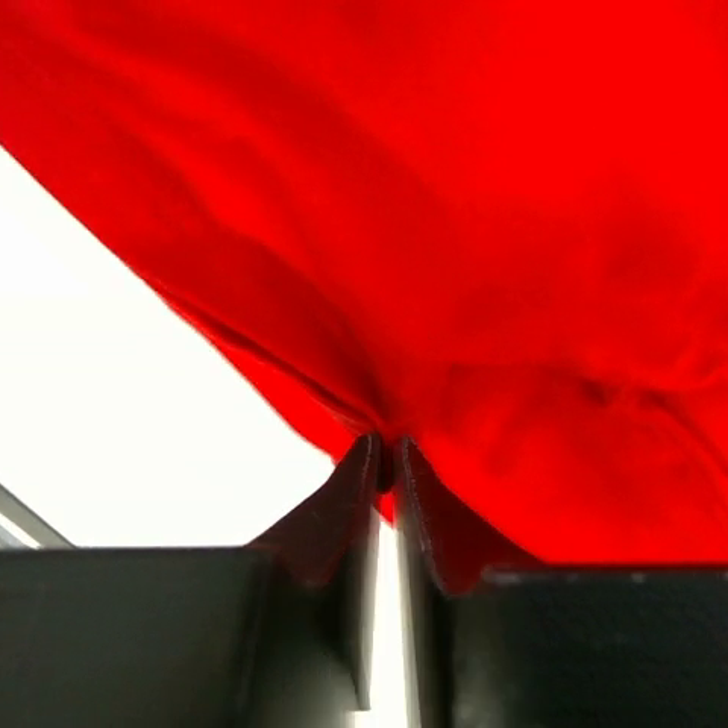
Operator: Approach-axis distance from fingertips to the red cloth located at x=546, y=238, please. Use a full sentence.
Robot: The fingertips would come level with the red cloth after a forward move of 1.8 inches.
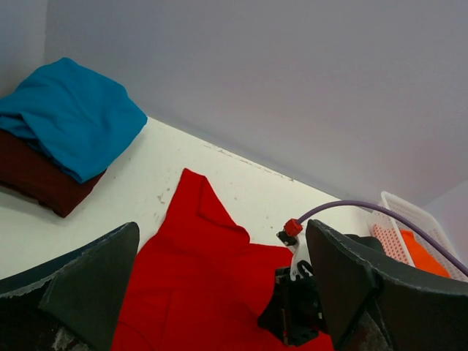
Operator: Approach-axis distance from fingertips to the red t-shirt located at x=200, y=289, please. Use a full sentence.
Robot: The fingertips would come level with the red t-shirt located at x=200, y=289 after a forward move of 4.0 inches.
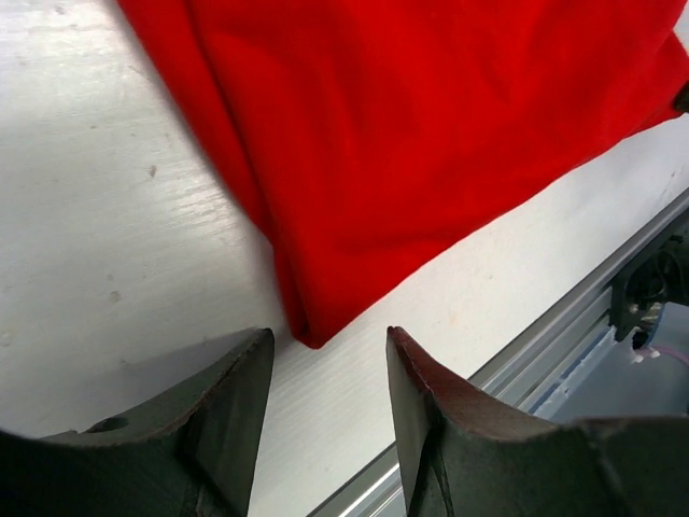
Operator: Approach-axis distance from fingertips to the red cloth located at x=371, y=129, please. Use a full sentence.
Robot: The fingertips would come level with the red cloth after a forward move of 1.9 inches.
